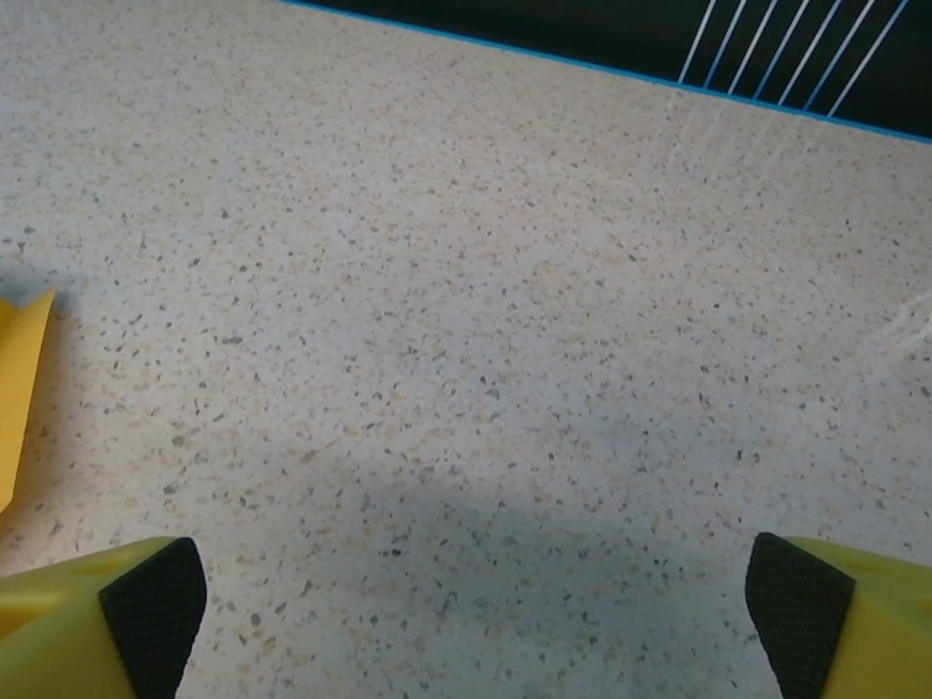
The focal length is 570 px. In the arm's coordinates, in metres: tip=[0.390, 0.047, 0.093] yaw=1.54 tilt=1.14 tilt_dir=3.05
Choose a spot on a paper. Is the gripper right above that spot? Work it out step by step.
Paper: pixel (21, 324)
Going straight down, the gripper lands at: (437, 668)
Offset right in the picture ~ -0.155 m
Offset up in the picture ~ 0.106 m
Picture right, in the arm's axes = (cos(yaw), sin(yaw)) = (cos(1.54), sin(1.54)) = (0.031, 1.000)
Picture up, in the arm's axes = (-sin(yaw), cos(yaw)) = (-1.000, 0.031)
Move = offset right * picture right + offset up * picture up = -0.155 * (0.031, 1.000) + 0.106 * (-1.000, 0.031) = (-0.111, -0.152) m
Target = tip + move = (0.390, 0.047) + (-0.111, -0.152) = (0.279, -0.105) m
Distance to move = sqrt((-0.111)**2 + (-0.152)**2) = 0.188 m
Lined up (within 0.02 m)? 0.188 >= 0.02, so no
